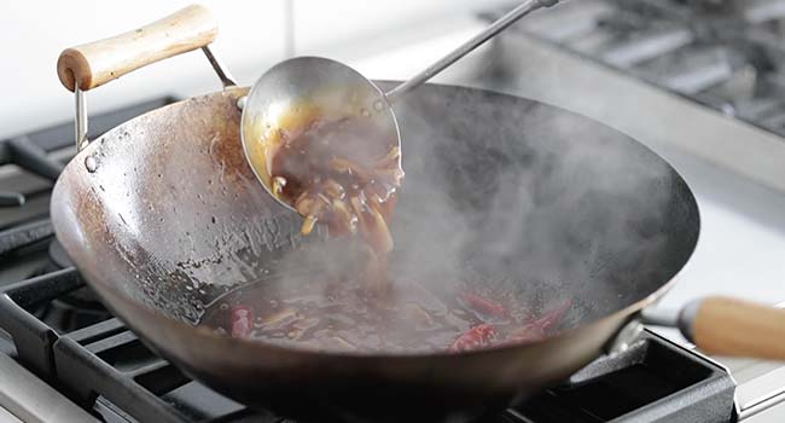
Along the viewing direction, how far away is the wok rim? A rough figure will do. Don't use digits.
Answer:
ninety-six centimetres
Has point [651, 343] got more than 60 centimetres of space between it and the camera? (yes/no)
Answer:
yes
How far is the wok interior from where the picture was taken? A rough figure will do. Don't use digits.
Answer:
one hundred twenty-nine centimetres
Is the dried red chili pepper at [541, 324] nearer the camera than point [477, 65], or is it the reverse?
Answer:
the dried red chili pepper at [541, 324]
How far does the camera sit from point [622, 181]? A rough figure will do. Don't use digits.
Answer:
one hundred nineteen centimetres
If I'm looking through this camera, how far away is point [191, 158]? A rough figure will do. Don't use digits.
Answer:
one hundred twenty-three centimetres
